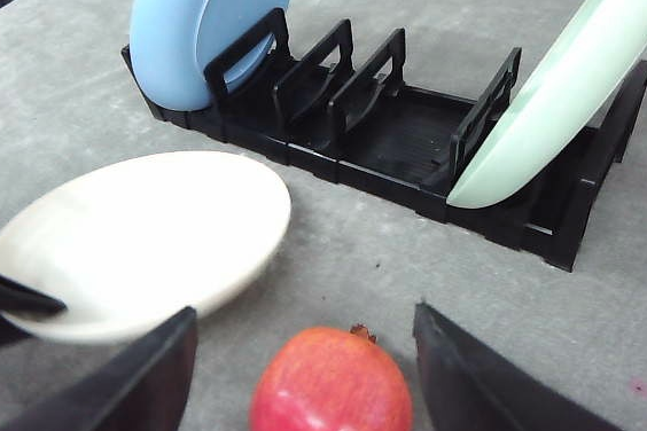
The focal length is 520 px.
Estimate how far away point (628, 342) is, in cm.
28.7
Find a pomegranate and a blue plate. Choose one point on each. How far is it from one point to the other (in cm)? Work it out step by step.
Pomegranate: at (332, 404), depth: about 22.5 cm
Blue plate: at (213, 9), depth: about 39.4 cm
Difference in the image plane: about 24.6 cm
Depth difference = 39.4 - 22.5 = 16.9 cm
Distance = sqrt(difference in the image plane^2 + depth difference^2) = sqrt(24.6^2 + 16.9^2) = 29.8 cm
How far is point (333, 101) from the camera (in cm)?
35.8
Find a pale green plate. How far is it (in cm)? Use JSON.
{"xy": [569, 98], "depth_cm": 22.4}
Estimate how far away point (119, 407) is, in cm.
8.2
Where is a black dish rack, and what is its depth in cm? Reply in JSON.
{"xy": [386, 125], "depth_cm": 43.9}
